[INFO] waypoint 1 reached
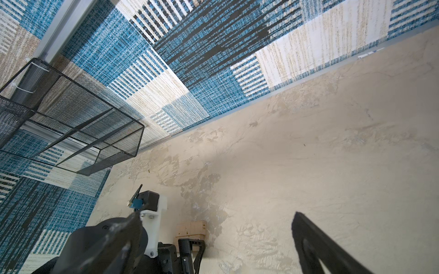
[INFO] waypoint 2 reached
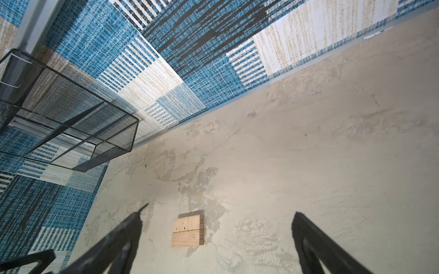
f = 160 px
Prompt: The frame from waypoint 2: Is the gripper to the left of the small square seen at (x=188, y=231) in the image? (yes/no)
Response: no

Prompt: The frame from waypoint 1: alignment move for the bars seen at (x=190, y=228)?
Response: left 5 centimetres / down 23 centimetres

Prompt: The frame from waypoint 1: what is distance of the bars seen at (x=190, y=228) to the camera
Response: 33 centimetres

